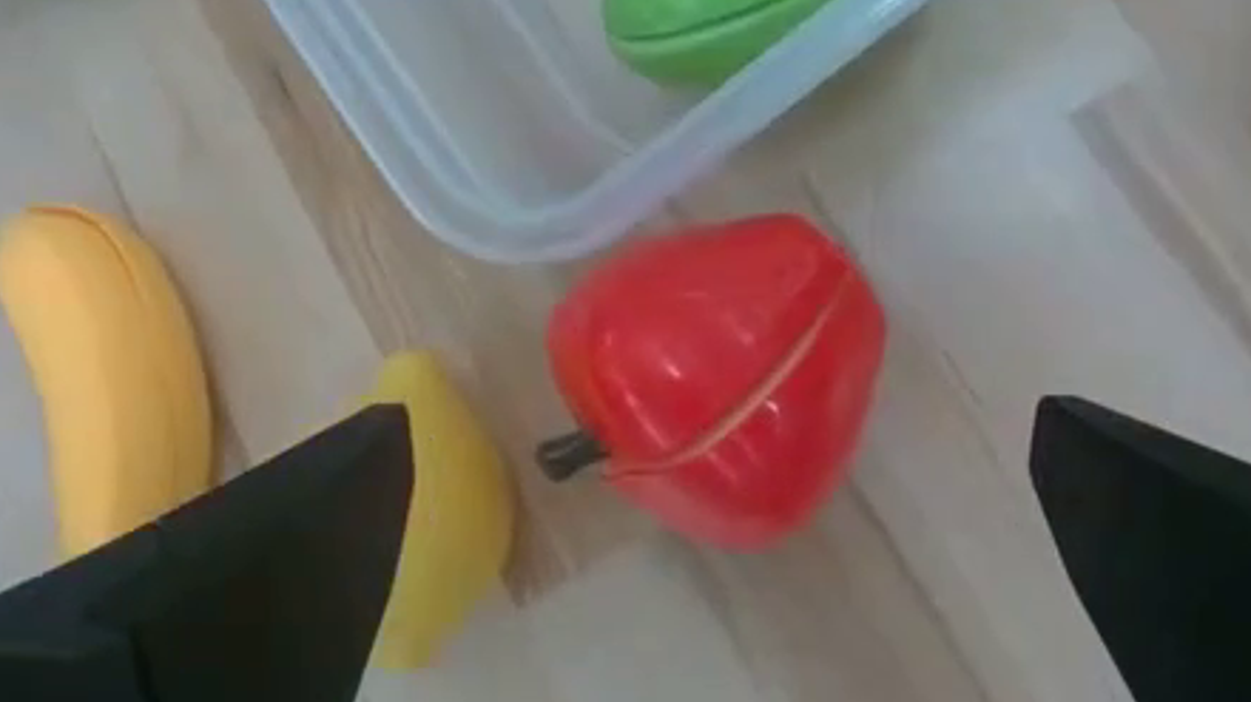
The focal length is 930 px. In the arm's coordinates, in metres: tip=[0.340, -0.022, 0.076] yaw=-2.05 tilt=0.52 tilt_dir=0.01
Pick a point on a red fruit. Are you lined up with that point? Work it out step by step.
Red fruit: pixel (717, 373)
Where the gripper would land: (774, 413)
Gap right in the picture: about -0.009 m
Gap up in the picture: about 0.007 m
Picture right, in the arm's axes = (cos(yaw), sin(yaw)) = (cos(-2.05), sin(-2.05)) = (-0.461, -0.887)
Picture up, in the arm's axes = (-sin(yaw), cos(yaw)) = (0.887, -0.461)
Move = gap right * picture right + gap up * picture up = -0.009 * (-0.461, -0.887) + 0.007 * (0.887, -0.461) = (0.010, 0.005) m
Goal = tip + move = (0.340, -0.022) + (0.010, 0.005) = (0.350, -0.017) m
Distance to move = sqrt(0.010^2 + 0.005^2) = 0.011 m
Lined up (within 0.02 m)? 0.011 < 0.02, so yes
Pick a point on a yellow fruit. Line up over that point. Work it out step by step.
Yellow fruit: pixel (444, 504)
Where the gripper would land: (774, 413)
Gap right in the picture: about -0.065 m
Gap up in the picture: about -0.019 m
Picture right, in the arm's axes = (cos(yaw), sin(yaw)) = (cos(-2.05), sin(-2.05)) = (-0.461, -0.887)
Picture up, in the arm's axes = (-sin(yaw), cos(yaw)) = (0.887, -0.461)
Move = gap right * picture right + gap up * picture up = -0.065 * (-0.461, -0.887) + (-0.019) * (0.887, -0.461) = (0.013, 0.066) m
Goal = tip + move = (0.340, -0.022) + (0.013, 0.066) = (0.353, 0.044) m
Distance to move = sqrt(0.013^2 + 0.066^2) = 0.067 m
Lined up before the move (within 0.02 m)? 0.067 >= 0.02, so no
